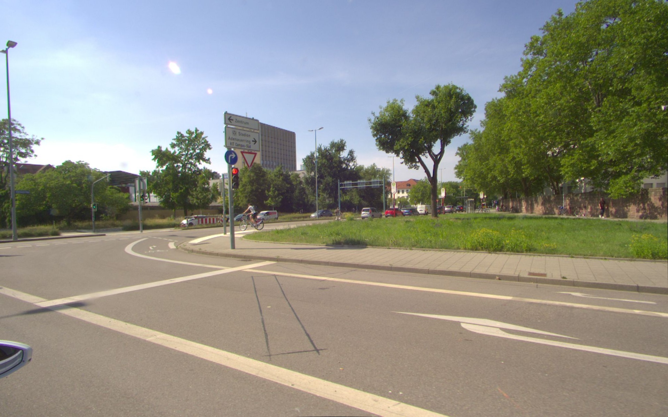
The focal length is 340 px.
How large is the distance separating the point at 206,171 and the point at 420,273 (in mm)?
53210

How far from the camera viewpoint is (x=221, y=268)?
32.2 ft

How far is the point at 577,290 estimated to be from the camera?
673 cm

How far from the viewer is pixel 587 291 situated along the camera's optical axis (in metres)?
6.60

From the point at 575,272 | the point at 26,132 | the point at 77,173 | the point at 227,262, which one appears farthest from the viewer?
the point at 26,132

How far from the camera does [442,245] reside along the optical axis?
1165cm

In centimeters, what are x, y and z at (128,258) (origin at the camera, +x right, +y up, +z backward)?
(-747, -151, -1239)

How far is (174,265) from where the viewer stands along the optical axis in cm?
1041

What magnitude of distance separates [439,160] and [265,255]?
65.8 ft

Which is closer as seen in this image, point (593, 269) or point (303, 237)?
point (593, 269)

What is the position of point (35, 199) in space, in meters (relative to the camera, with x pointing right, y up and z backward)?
(-33.99, 1.66, -38.82)

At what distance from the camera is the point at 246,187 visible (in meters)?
70.1

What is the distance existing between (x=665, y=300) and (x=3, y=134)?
75.8 meters

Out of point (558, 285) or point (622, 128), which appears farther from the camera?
point (622, 128)

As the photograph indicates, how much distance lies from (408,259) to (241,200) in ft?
213

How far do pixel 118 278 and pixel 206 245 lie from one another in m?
6.81

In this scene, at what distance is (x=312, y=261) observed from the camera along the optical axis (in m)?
10.5

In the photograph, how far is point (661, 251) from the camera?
866cm

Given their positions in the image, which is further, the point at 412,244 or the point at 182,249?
the point at 182,249

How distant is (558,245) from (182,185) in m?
51.1

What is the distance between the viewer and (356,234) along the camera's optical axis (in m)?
15.8

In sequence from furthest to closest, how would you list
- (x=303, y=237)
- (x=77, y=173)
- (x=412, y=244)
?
1. (x=77, y=173)
2. (x=303, y=237)
3. (x=412, y=244)

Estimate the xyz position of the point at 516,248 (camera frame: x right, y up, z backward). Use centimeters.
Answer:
(548, -98, -1028)
